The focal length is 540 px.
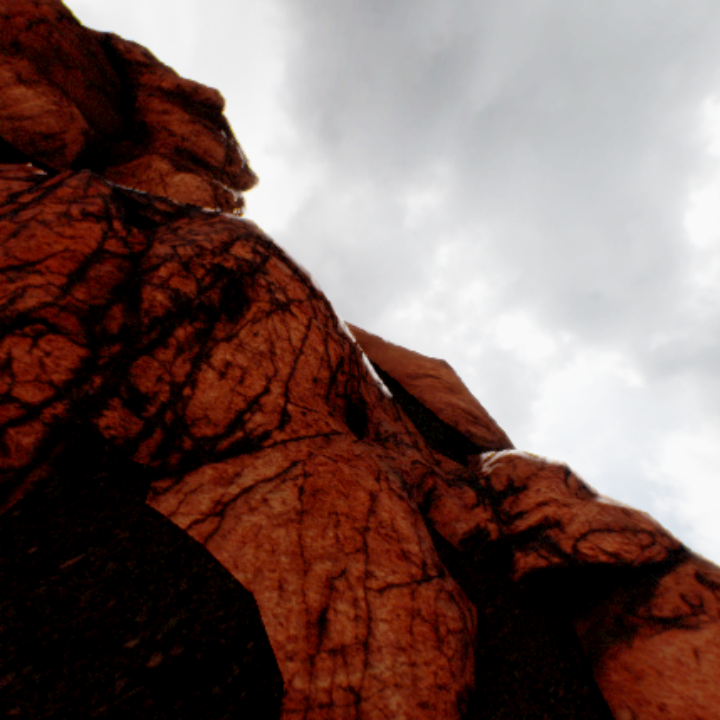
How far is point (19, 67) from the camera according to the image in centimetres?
1661

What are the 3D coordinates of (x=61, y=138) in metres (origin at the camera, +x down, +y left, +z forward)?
(-6.80, 9.30, 16.92)

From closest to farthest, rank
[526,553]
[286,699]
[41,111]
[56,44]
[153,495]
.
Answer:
[286,699]
[153,495]
[526,553]
[41,111]
[56,44]

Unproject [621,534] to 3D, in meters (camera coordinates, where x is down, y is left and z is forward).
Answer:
(2.02, -2.99, 6.11)

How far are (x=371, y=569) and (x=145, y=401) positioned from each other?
240 cm

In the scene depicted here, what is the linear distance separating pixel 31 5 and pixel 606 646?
75.5 ft

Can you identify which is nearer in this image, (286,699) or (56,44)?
(286,699)

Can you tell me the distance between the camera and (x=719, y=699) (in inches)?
187

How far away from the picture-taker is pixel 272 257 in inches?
255

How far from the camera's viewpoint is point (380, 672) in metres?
3.69

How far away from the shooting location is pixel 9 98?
16230 millimetres

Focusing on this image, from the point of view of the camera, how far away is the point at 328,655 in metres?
3.70

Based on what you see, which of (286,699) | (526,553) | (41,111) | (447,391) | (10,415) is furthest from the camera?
(41,111)

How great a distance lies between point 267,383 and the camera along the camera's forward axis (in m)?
5.46

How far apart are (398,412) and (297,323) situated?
1.95m

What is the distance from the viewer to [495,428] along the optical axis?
10.7m

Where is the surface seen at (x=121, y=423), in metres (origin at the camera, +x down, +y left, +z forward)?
(0.54, 1.99, 4.39)

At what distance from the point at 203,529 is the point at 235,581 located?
1.65ft

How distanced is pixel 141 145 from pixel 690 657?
837 inches

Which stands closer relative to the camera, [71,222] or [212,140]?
[71,222]

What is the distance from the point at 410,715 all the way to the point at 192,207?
6401 millimetres

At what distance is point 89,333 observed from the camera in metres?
4.66
